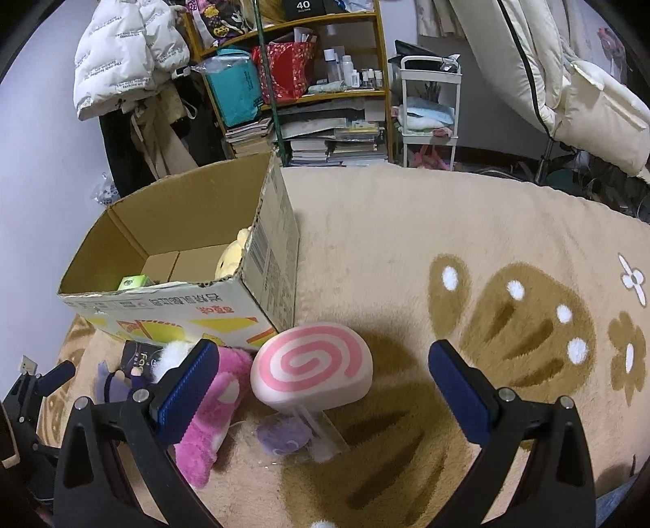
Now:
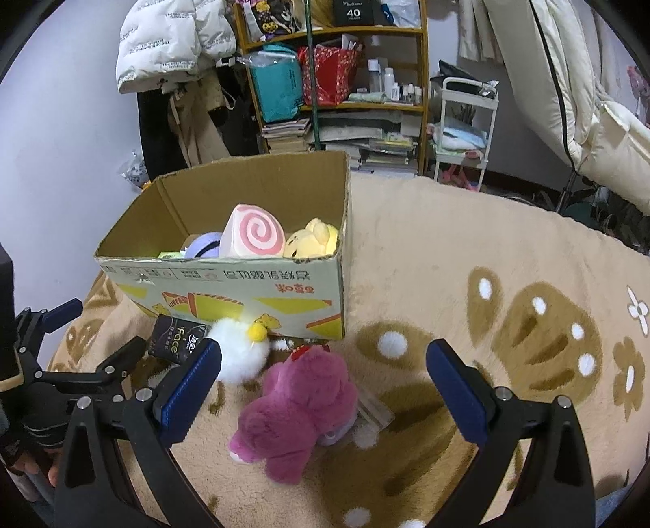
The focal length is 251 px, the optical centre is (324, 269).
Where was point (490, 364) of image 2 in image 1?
hidden
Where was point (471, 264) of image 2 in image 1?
[433, 253]
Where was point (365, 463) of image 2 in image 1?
[323, 478]
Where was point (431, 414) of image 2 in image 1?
[390, 425]
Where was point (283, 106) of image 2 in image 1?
[243, 108]
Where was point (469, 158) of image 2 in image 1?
[437, 136]
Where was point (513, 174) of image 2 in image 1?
[488, 148]
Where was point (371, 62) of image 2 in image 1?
[326, 52]
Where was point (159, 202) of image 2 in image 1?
[114, 230]
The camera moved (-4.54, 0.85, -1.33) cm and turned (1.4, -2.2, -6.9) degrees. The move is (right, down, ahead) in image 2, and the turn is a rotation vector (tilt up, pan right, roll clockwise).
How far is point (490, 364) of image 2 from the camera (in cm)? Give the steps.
Match in image 1: hidden, so can't triangulate
Depth ≈ 18.0 cm
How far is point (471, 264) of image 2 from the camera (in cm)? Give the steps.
Match in image 1: (433, 253)
Lens distortion: too large to triangulate
Depth ≈ 25.6 cm
